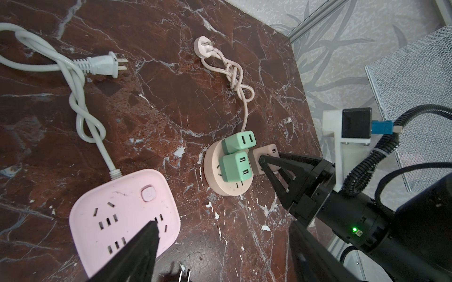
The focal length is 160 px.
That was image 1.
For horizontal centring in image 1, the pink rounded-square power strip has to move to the right.
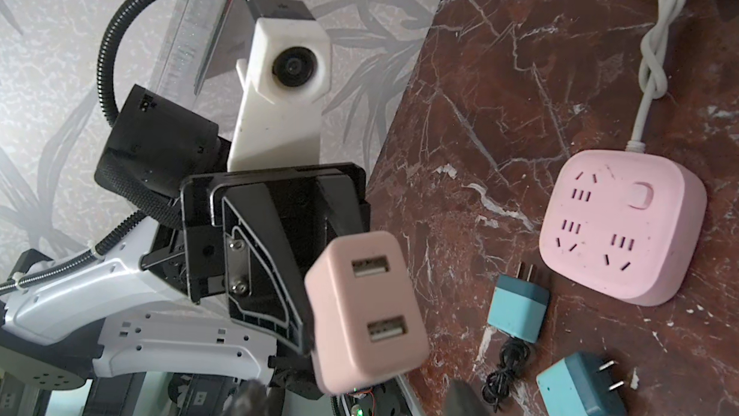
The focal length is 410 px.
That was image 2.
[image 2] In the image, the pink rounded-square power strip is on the right.
